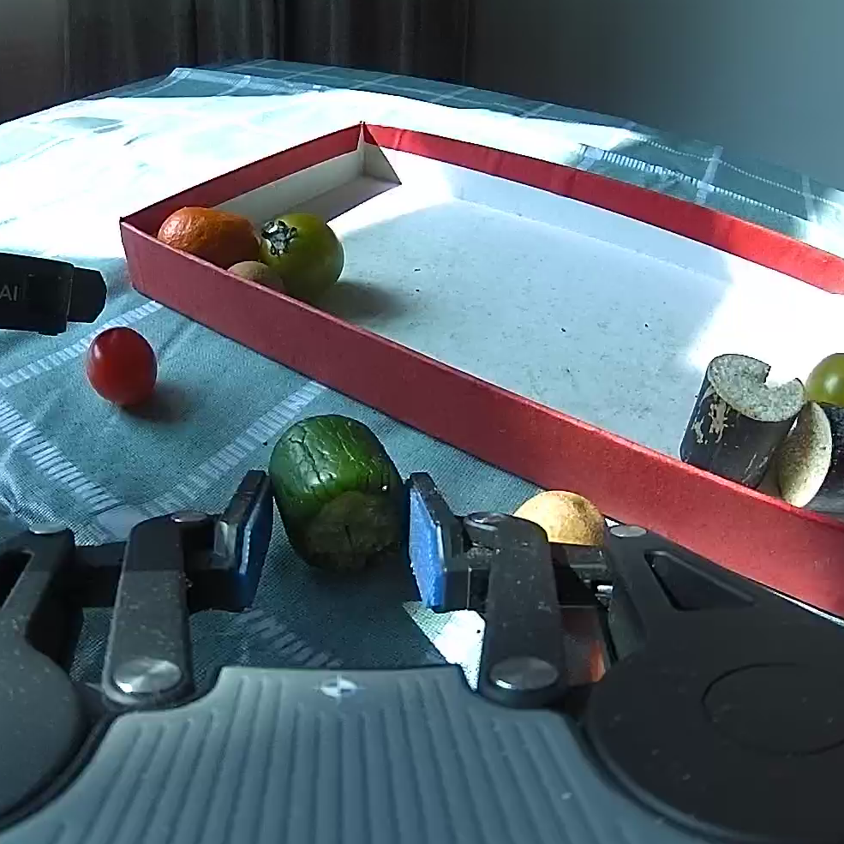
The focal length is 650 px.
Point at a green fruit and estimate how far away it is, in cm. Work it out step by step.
Position in the image: (302, 248)
Opposite edges: (274, 218), (331, 285)
Span in pixels = sqrt((331 - 274)^2 + (285 - 218)^2) = 88 px
Actual span: about 3.6 cm
Depth = focal length * actual span / span in pixels = 650 * 3.6 / 88 = 26.6 cm
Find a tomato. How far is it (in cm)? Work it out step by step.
Position in the image: (122, 363)
Opposite edges: (121, 327), (121, 405)
Span in pixels = 405 - 327 = 78 px
Actual span: about 2.7 cm
Depth = focal length * actual span / span in pixels = 650 * 2.7 / 78 = 22.5 cm
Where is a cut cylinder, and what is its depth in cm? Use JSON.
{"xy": [740, 418], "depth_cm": 16.2}
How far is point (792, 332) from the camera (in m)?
0.246
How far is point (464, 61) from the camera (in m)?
1.313
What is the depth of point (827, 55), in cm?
72.8
